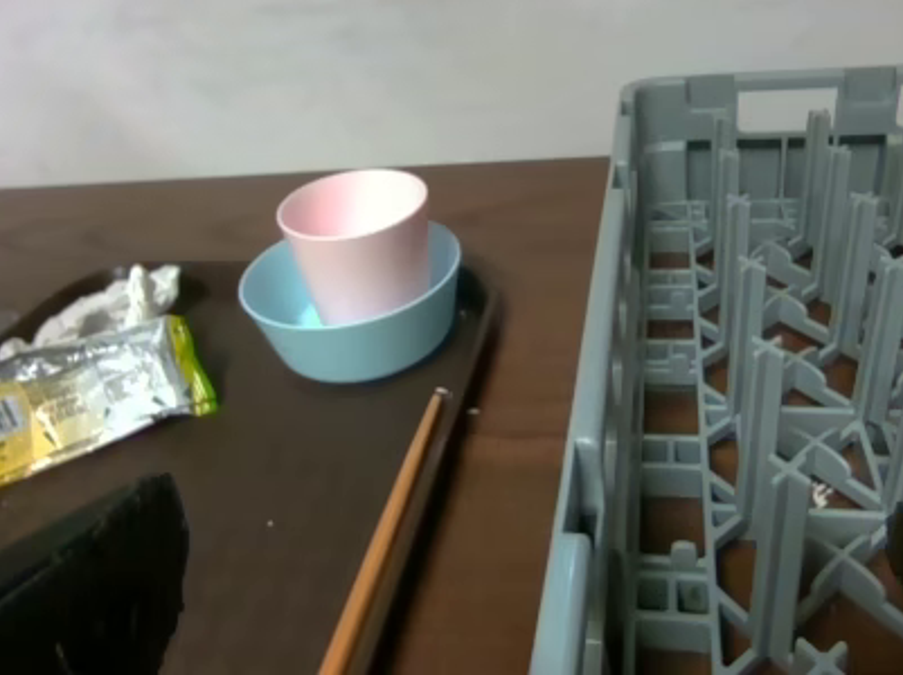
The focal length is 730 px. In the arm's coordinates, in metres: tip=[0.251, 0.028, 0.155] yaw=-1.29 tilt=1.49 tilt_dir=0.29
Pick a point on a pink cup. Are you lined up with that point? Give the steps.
Pink cup: at (368, 237)
Going straight down, the gripper lands: below the image
Offset right in the image: about -0.087 m
Offset up in the image: about 0.237 m
Image right, in the arm's axes = (cos(yaw), sin(yaw)) = (cos(-1.29), sin(-1.29)) = (0.277, -0.961)
Image up, in the arm's axes = (-sin(yaw), cos(yaw)) = (0.961, 0.277)
Move = offset right * image right + offset up * image up = -0.087 * (0.277, -0.961) + 0.237 * (0.961, 0.277) = (0.204, 0.149) m
Goal = tip + move = (0.251, 0.028) + (0.204, 0.149) = (0.455, 0.177) m
Distance to move = sqrt(0.204^2 + 0.149^2) = 0.253 m
Lined up (within 0.02 m)? 0.253 >= 0.02, so no
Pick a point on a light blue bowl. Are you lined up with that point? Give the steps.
Light blue bowl: at (352, 352)
Going straight down, the gripper lands: below the image
Offset right in the image: about -0.106 m
Offset up in the image: about 0.227 m
Image right, in the arm's axes = (cos(yaw), sin(yaw)) = (cos(-1.29), sin(-1.29)) = (0.277, -0.961)
Image up, in the arm's axes = (-sin(yaw), cos(yaw)) = (0.961, 0.277)
Move = offset right * image right + offset up * image up = -0.106 * (0.277, -0.961) + 0.227 * (0.961, 0.277) = (0.189, 0.165) m
Goal = tip + move = (0.251, 0.028) + (0.189, 0.165) = (0.440, 0.193) m
Distance to move = sqrt(0.189^2 + 0.165^2) = 0.251 m
Lined up (within 0.02 m)? 0.251 >= 0.02, so no
